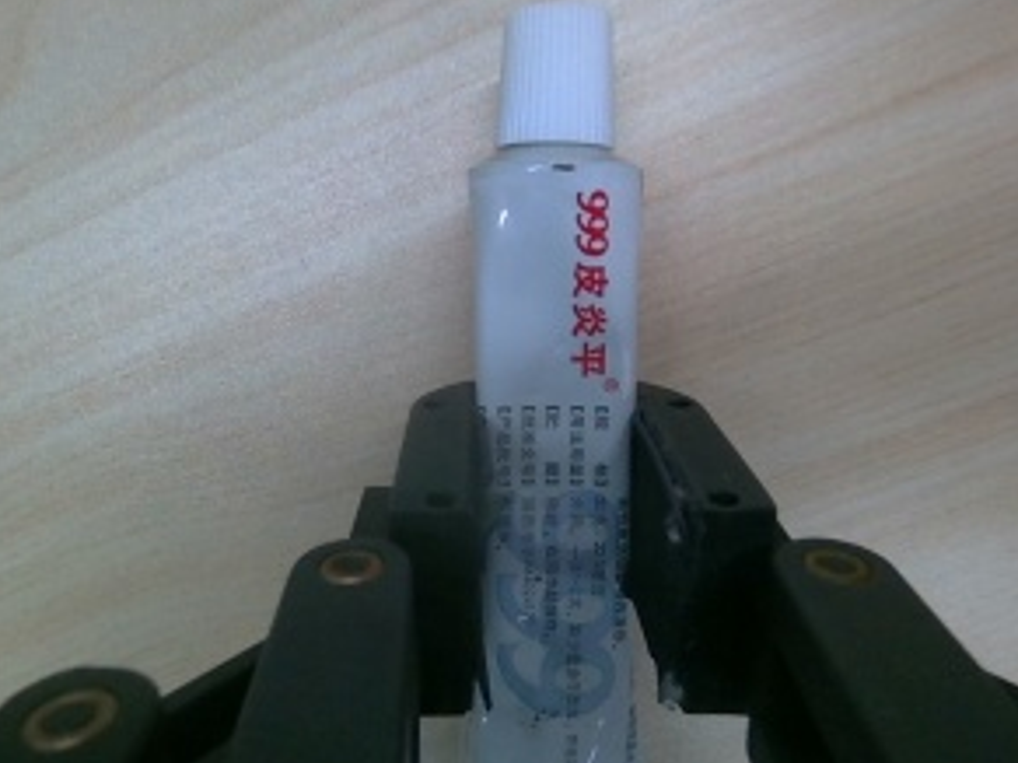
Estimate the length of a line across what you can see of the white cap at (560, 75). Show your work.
Real size ≈ 1.2 cm
Endpoints: (502, 75), (610, 75)
Apparent size = 610 - 502 = 108 px
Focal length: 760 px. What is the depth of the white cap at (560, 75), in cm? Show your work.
Depth = focal length × real size / apparent size = 760 × 1.2 / 108 = 8.4 cm
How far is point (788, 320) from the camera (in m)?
0.111
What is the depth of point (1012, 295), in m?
0.111
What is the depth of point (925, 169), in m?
0.109
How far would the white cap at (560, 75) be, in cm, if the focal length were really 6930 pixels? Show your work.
Depth = focal length × real size / apparent size = 6930 × 1.2 / 108 = 77.0 cm
